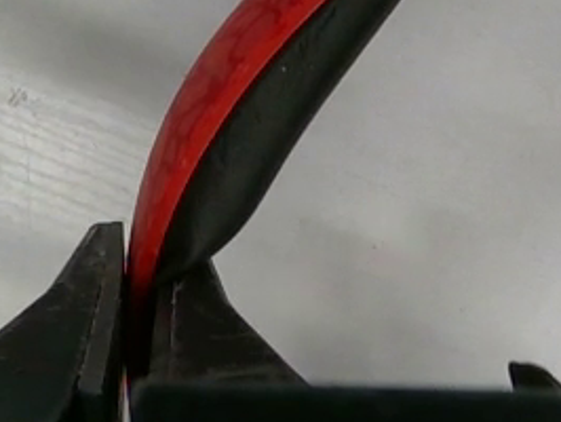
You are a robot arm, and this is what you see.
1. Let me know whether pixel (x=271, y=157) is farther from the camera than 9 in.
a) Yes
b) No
b)
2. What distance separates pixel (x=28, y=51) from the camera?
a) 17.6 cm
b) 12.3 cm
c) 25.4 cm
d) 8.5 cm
c)
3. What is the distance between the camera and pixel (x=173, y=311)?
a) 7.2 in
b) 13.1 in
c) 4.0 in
c)
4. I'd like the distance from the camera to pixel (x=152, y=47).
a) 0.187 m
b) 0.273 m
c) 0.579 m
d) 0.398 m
b)
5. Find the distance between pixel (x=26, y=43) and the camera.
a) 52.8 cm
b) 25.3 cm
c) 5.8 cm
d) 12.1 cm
b)
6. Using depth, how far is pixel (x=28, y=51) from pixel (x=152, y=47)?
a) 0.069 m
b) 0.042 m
b)
